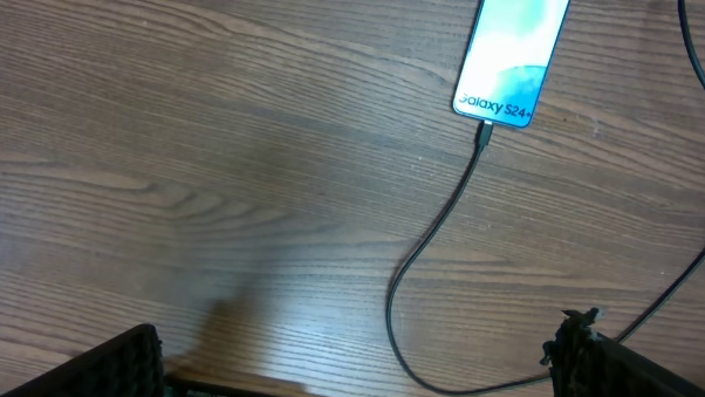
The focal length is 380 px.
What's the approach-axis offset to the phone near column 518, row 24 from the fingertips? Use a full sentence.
Measured along the approach axis, the fingertips are short of the phone near column 518, row 24 by 0.300 m.
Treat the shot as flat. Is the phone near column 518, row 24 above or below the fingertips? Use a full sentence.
In the shot, the phone near column 518, row 24 is above the fingertips.
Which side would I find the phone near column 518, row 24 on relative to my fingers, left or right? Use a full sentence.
The lateral correction needed for the phone near column 518, row 24 is to the right.
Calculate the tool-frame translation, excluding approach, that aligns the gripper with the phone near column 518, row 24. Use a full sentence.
The in-plane displacement from the gripper axis to the phone near column 518, row 24 amounts to 0.150 m to the right and 0.074 m up.
